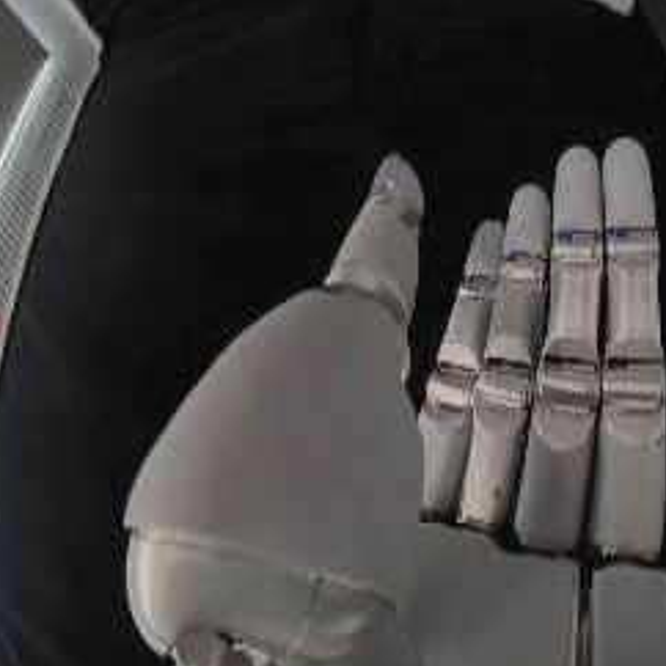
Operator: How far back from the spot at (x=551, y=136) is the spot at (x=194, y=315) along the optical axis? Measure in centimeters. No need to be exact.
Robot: 17 cm
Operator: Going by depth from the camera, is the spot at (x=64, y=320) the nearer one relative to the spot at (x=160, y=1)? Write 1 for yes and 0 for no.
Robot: 1
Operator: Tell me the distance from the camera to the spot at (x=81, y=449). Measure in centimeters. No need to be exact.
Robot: 82 cm
